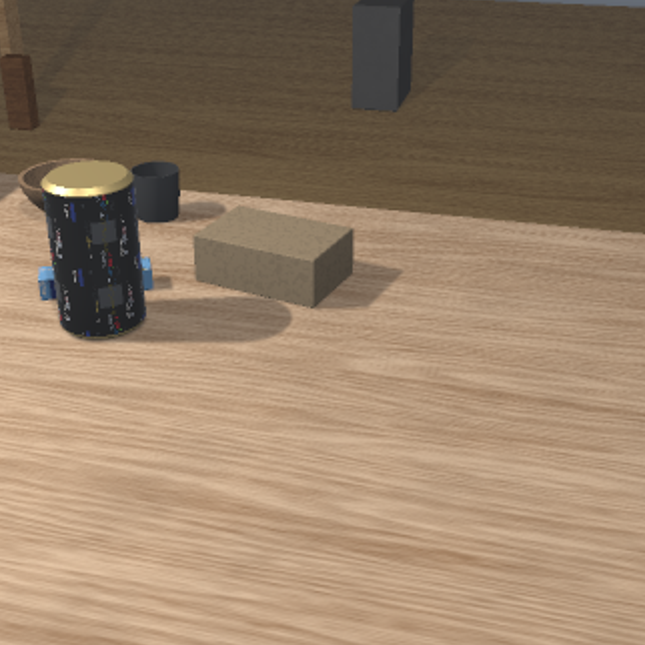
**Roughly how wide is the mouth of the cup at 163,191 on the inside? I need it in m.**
0.043

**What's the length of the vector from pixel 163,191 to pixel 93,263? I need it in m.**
0.228

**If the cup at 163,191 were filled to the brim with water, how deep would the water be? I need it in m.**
0.044

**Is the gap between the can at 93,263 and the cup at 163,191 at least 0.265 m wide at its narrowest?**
no

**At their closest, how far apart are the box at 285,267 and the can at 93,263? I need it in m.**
0.062

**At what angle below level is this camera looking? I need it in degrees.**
29

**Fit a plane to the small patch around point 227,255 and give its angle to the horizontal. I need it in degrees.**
90

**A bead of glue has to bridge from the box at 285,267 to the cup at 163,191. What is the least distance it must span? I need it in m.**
0.092

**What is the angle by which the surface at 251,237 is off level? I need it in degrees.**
2

